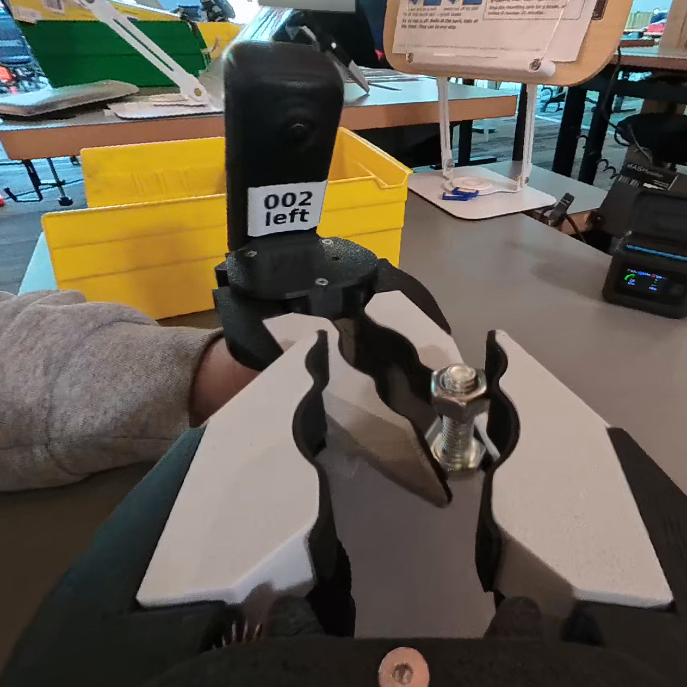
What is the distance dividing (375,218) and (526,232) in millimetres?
230

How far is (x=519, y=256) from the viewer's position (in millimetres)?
472

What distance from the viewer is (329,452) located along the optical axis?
26.9 centimetres

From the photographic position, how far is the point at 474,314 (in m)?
0.385

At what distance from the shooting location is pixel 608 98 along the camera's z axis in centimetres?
196.9

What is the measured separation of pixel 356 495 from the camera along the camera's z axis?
0.242 metres

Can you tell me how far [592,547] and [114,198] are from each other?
579mm

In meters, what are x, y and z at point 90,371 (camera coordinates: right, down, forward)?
(-0.132, 0.017, 0.260)

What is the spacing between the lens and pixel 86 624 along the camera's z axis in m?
0.063

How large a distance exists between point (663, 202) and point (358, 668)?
0.453 metres

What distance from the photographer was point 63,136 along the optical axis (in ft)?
1.958

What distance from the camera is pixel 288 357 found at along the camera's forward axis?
0.397ft

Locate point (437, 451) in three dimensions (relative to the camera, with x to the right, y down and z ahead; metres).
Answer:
(0.032, 0.035, 0.137)

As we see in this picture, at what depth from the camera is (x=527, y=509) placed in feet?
0.226

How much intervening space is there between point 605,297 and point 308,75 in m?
0.333

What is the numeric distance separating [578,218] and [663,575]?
63.0 centimetres

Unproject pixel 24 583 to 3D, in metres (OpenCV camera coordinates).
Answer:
(-0.146, 0.115, 0.226)
